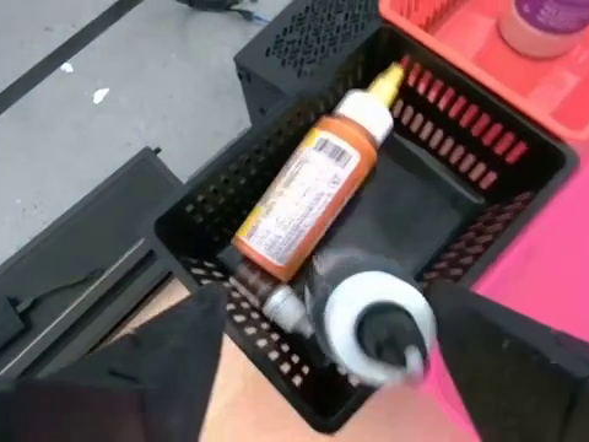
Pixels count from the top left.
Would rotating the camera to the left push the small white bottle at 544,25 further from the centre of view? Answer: yes
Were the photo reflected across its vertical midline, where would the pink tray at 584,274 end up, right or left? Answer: left
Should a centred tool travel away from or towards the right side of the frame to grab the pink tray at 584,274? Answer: towards
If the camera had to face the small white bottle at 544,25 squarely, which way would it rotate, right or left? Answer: right
